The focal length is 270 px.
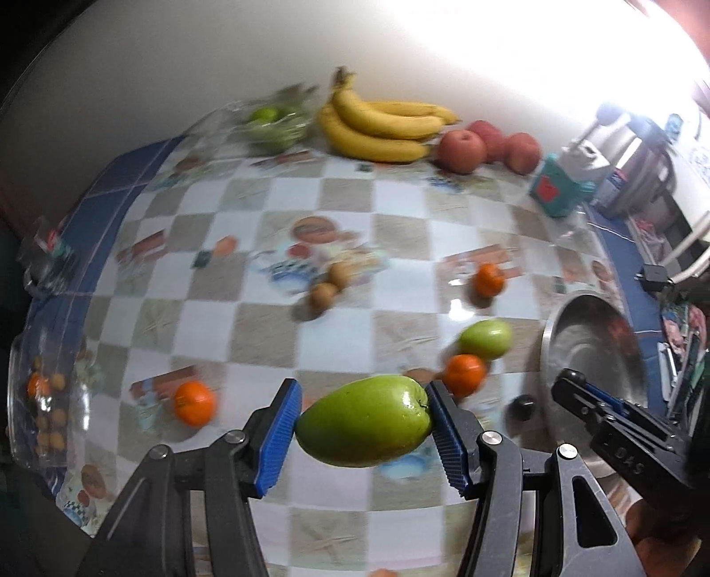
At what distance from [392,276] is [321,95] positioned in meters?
0.376

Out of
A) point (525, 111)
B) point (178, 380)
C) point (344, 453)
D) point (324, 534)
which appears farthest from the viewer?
point (525, 111)

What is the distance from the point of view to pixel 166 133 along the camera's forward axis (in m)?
0.387

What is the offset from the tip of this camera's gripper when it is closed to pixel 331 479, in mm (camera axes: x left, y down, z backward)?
(24, 105, -66)

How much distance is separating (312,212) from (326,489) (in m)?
0.292

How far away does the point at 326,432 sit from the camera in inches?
3.78

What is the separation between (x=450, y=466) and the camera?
7.5cm

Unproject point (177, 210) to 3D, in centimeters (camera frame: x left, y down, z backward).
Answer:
(25.5, -14.2, -30.0)

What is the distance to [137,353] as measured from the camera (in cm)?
22.3

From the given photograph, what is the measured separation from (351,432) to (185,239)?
1.043 feet

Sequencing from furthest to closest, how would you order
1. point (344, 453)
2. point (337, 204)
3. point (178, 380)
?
point (337, 204)
point (178, 380)
point (344, 453)

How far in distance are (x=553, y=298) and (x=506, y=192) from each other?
0.614 ft

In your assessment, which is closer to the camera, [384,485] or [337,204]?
[384,485]

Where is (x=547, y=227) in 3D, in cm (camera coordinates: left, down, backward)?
(-29.3, -13.3, -33.9)

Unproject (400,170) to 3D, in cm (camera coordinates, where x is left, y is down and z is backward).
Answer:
(-5.9, -20.3, -35.0)

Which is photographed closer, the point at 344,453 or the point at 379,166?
the point at 344,453

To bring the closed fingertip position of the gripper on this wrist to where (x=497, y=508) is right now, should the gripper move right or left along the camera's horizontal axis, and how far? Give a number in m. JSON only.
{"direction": "right", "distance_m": 0.032}

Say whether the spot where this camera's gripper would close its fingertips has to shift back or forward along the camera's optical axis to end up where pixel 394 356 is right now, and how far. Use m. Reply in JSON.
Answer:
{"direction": "forward", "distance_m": 0.116}

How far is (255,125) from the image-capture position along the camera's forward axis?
0.315m

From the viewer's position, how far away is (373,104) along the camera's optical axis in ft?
1.075

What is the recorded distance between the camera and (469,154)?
1.069 feet

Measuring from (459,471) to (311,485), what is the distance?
176mm

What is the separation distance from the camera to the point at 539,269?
30.1cm

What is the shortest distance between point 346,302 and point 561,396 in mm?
208

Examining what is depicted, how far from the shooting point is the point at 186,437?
0.648 ft

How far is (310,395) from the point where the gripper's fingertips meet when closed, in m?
0.111

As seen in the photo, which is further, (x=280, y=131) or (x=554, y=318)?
(x=280, y=131)
